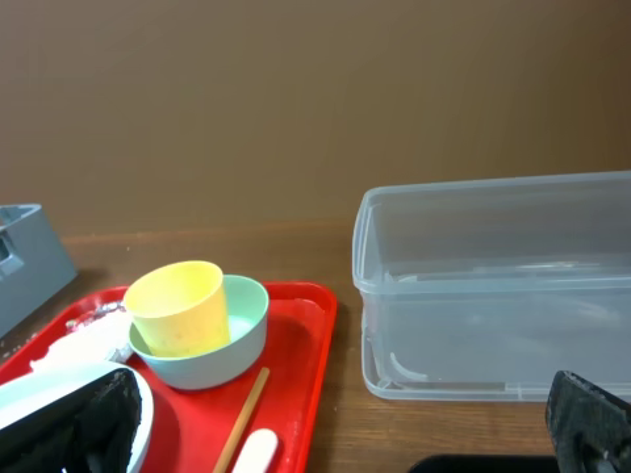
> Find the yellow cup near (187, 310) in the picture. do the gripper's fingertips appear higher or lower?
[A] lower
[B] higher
A
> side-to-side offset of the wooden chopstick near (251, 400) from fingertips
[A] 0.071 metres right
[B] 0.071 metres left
B
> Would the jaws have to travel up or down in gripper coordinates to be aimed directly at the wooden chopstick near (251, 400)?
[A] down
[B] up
A
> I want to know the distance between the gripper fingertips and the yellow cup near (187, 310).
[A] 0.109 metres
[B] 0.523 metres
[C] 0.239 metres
C
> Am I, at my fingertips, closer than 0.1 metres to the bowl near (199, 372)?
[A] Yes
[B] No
B
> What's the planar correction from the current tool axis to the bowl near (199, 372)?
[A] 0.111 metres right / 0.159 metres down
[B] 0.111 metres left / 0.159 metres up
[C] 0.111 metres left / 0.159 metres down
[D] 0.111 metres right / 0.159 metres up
C
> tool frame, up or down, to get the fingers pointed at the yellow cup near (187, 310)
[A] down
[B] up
A
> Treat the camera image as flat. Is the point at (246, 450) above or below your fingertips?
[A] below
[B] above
A
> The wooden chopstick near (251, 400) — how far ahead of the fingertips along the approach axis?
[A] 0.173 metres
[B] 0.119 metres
A
